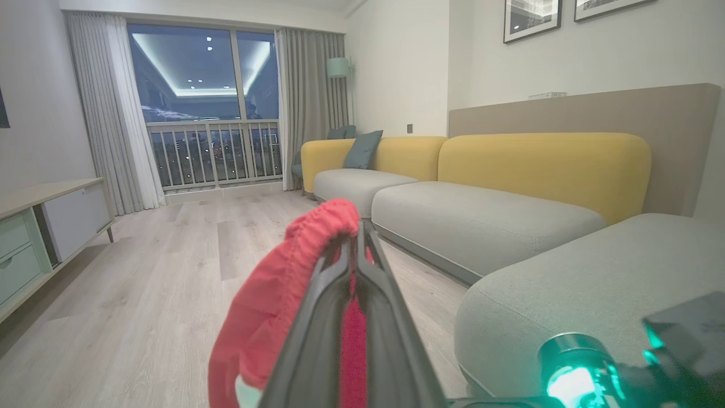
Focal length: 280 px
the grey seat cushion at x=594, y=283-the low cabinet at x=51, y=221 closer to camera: the grey seat cushion
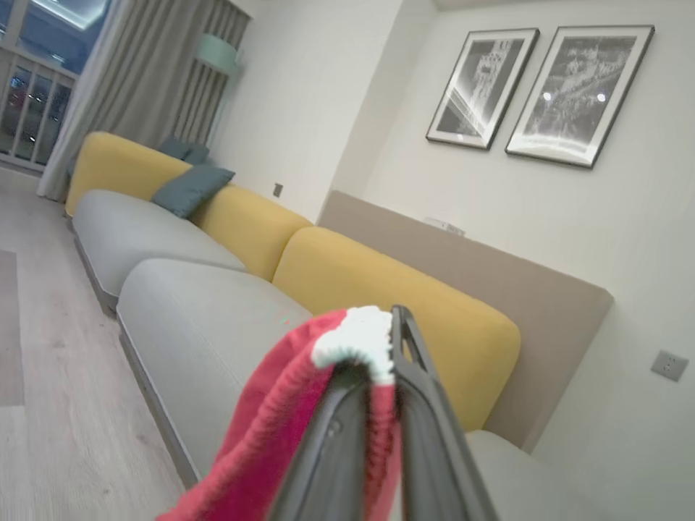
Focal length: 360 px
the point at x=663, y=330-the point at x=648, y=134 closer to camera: the point at x=663, y=330
